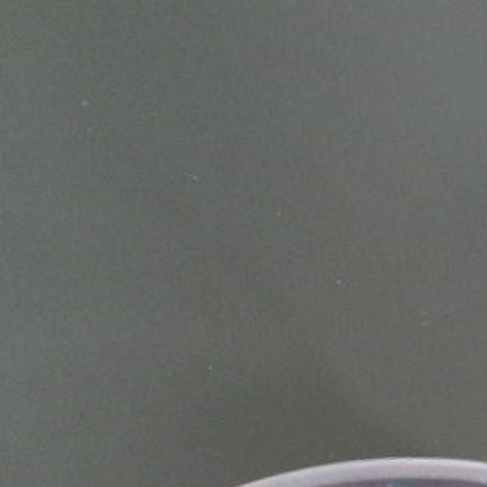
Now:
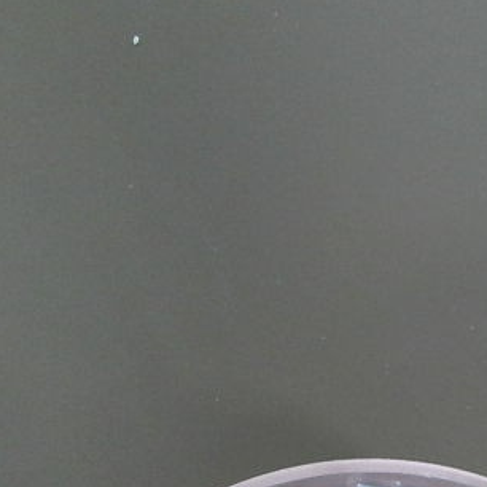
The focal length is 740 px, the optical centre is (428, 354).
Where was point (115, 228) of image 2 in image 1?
[69, 155]
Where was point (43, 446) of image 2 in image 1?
[2, 434]
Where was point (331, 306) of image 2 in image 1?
[347, 240]
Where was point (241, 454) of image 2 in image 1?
[244, 434]
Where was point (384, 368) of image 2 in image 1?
[419, 317]
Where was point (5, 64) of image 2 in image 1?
out of view
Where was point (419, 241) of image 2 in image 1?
[456, 147]
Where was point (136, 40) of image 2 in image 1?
out of view
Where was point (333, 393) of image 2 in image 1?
[355, 352]
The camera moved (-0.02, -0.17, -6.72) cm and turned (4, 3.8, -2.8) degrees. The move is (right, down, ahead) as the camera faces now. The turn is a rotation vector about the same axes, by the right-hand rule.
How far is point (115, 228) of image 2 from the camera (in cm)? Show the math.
In image 1: (69, 155)
Lens distortion: small
Corrected for the turn = (69, 155) rotated by (-4, -3.8, 2.8) degrees = (22, 185)
Parallax in x = 22 − 115 = -93 px
Pixels from centre = 22 − 428 = -406 px
Depth = (focal length × move right − pixels from centre × move ahead) ÷ parallax = (740 × (-0.02) − (-406) × (-6.72)) ÷ (-93) = (-14.8 − 2728.32) ÷ (-93) = -2743.12 ÷ (-93) = 29.5 cm
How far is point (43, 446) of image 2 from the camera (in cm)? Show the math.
In image 1: (2, 434)
Lens distortion: small
Corrected for the turn = (2, 434) rotated by (-4, -3.8, 2.8) degrees = (-75, 468)
Parallax in x = -75 − 43 = -118 px
Pixels from centre = -75 − 428 = -503 px
Depth = (focal length × move right − pixels from centre × move ahead) ÷ parallax = (740 × (-0.02) − (-503) × (-6.72)) ÷ (-118) = (-14.8 − 3380.16) ÷ (-118) = -3394.96 ÷ (-118) = 28.8 cm
